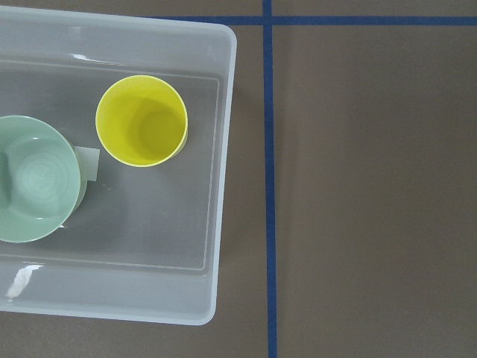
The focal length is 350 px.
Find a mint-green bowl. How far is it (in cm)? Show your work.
Position in the image: (42, 186)
Endpoints: (43, 121), (43, 236)
Size in the image = 236 - 121 = 115 px
Real size ≈ 11.0 cm
Depth = focal length × real size / size in the image = 350 × 11.0 / 115 = 33.5 cm
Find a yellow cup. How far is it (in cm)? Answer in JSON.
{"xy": [141, 113], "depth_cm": 35.5}
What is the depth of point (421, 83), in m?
0.38
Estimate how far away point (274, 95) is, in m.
0.38
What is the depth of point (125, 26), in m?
0.28
